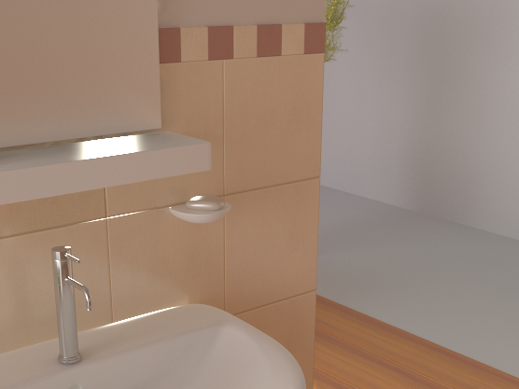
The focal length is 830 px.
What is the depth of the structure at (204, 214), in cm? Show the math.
Edges: (169, 210), (231, 207)
Real size ≈ 11.9 cm
Size in the image = √((231 - 169)² + (210 - 207)²) = 62 px
Distance = focal length · real size / size in the image = 830 · 11.9 / 62 = 159.3 cm
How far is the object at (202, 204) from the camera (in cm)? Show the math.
Edges: (186, 202), (224, 205)
Real size ≈ 7.2 cm
Size in the image = √((224 - 186)² + (205 - 202)²) = 38 px
Distance = focal length · real size / size in the image = 830 · 7.2 / 38 = 157.3 cm
